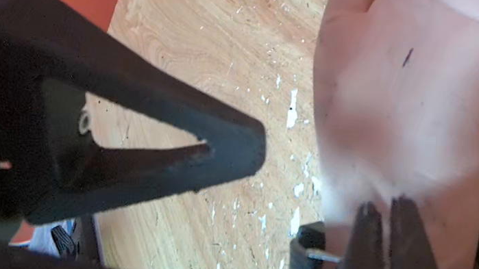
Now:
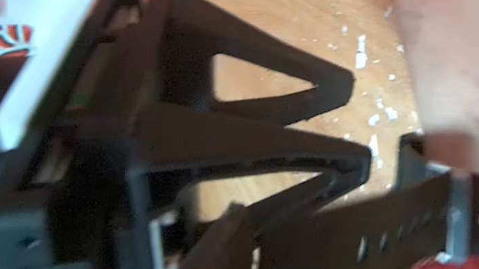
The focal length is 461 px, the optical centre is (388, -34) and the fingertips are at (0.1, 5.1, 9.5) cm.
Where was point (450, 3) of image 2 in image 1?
[368, 71]
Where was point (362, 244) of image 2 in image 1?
out of view
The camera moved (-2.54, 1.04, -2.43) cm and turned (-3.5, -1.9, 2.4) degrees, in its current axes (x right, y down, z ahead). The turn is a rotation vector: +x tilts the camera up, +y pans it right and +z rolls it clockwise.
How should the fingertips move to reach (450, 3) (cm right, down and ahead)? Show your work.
In image 1: (368, 71)
Lens distortion: small
With the camera's turn undone = (368, 71) rotated by (3.5, 1.9, -2.4) degrees = (387, 42)
Shift in x = 387 - 450 = -63 px
Pixels from centre = 387 - 388 = -1 px
Depth = (focal length × move right - pixels from centre × move ahead) / shift = (461 × (-2.54) - (-1) × (-2.43)) / (-63) = (-1170.94 - 2.43) / (-63) = -1173.37 / (-63) = 18.6 cm
Right of the camera = (x - centre x) × depth / focal length = (450 - 388) × 18.6 / 461 = 2.5 cm
Down from the camera = (y - centre y) × depth / focal length = (3 - (-34)) × 18.6 / 461 = 1.5 cm
Offset = (right, down, depth) - fingertips = (2.5, 1.5, 18.6) - (0.1, 5.1, 9.5) = (2.4, -3.6, 9.1) cm
Between the fingers? no
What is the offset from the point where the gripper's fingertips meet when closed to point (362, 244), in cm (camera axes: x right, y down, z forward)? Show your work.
In image 1: out of view, so can't triangulate
Depth by eye ≈ 11.2 cm
Right of the camera ≈ -0.6 cm
Down from the camera ≈ 6.3 cm
Offset = (right, down, depth) - fingertips = (-0.6, 6.3, 11.2) - (0.1, 5.1, 9.5) = (-0.7, 1.2, 1.7) cm
Between the fingers? no
